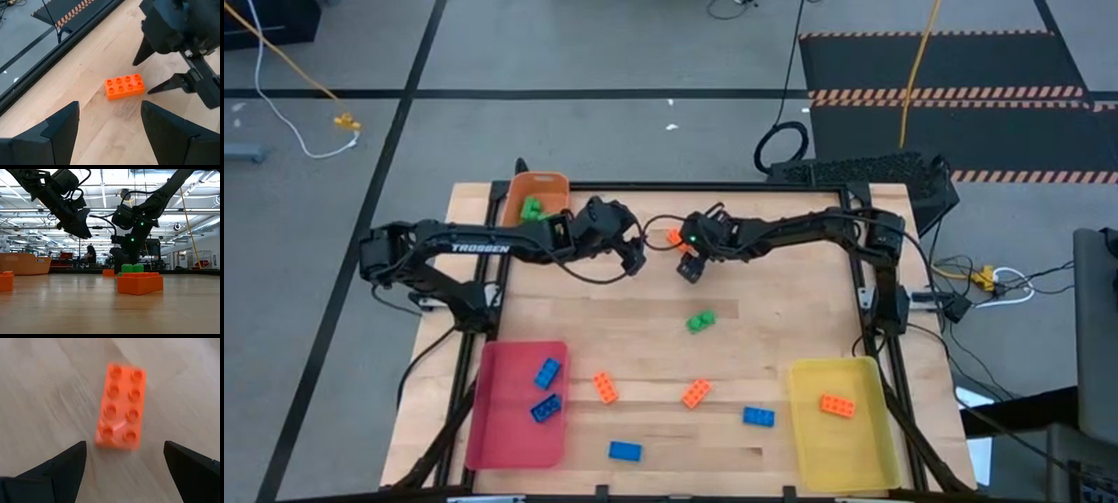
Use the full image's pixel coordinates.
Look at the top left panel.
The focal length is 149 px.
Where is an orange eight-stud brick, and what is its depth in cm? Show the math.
Pixel: (125, 86)
Edge pixels: (105, 90), (143, 83)
Apparent size = sqrt((143 - 105)**2 + (90 - 83)**2) = 39 px
Physical size ~ 6.3 cm
Distance = focal length * physical size / apparent size = 149 * 6.3 / 39 = 24.1 cm
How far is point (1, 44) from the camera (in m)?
1.660
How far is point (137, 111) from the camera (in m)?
0.244
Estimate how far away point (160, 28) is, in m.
0.144
